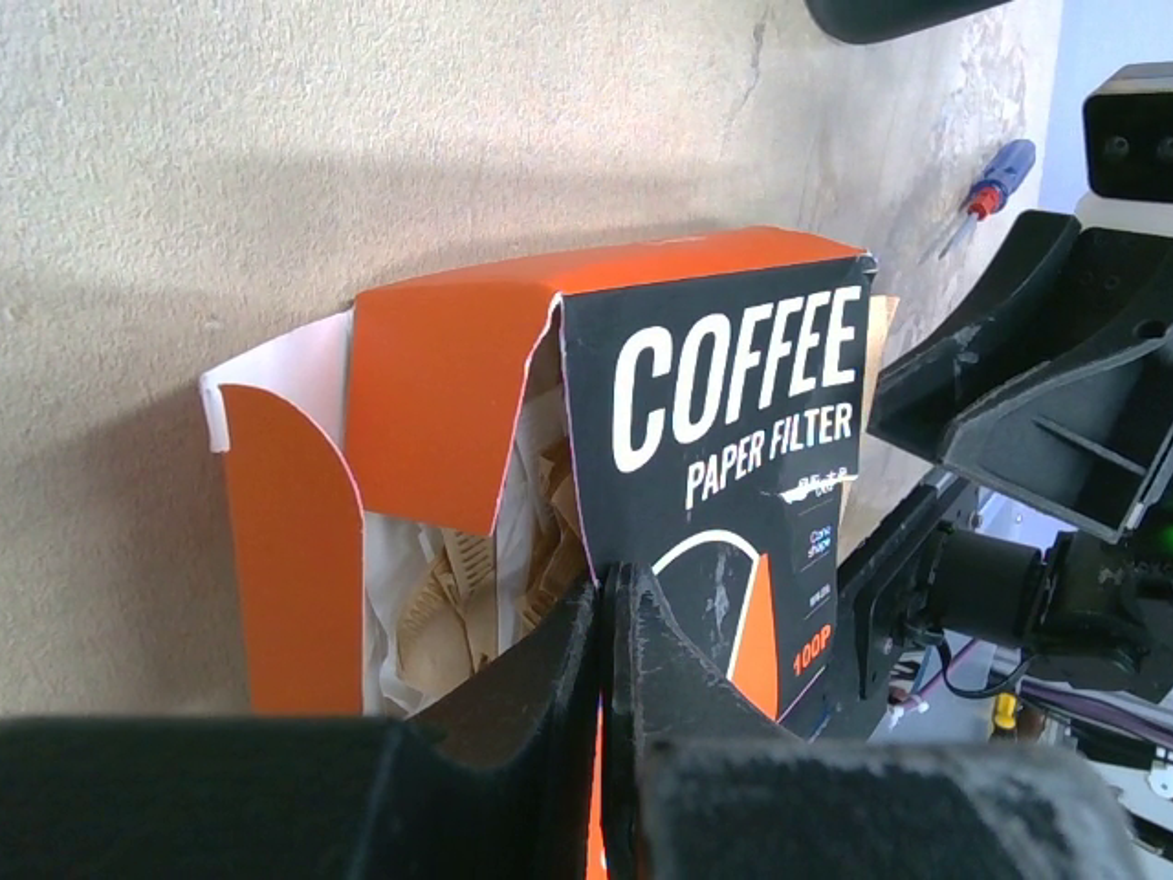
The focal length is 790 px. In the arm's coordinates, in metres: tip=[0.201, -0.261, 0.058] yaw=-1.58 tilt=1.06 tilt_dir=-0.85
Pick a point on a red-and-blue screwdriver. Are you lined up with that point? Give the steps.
Red-and-blue screwdriver: at (1005, 173)
Where the gripper would land if lowered straight down: (445, 525)
Offset right in the picture ≈ 0.397 m
Offset up in the picture ≈ 0.115 m
Picture right, in the arm's axes = (cos(yaw), sin(yaw)) = (cos(-1.58), sin(-1.58)) = (-0.009, -1.000)
Picture up, in the arm's axes = (-sin(yaw), cos(yaw)) = (1.000, -0.009)
Move = offset right · picture right + offset up · picture up = 0.397 · (-0.009, -1.000) + 0.115 · (1.000, -0.009) = (0.111, -0.398) m
Goal = tip + move = (0.201, -0.261) + (0.111, -0.398) = (0.312, -0.659) m
Distance to move = √(0.111² + (-0.398)²) = 0.413 m
Lined up (within 0.02 m)? 0.413 ≥ 0.02, so no
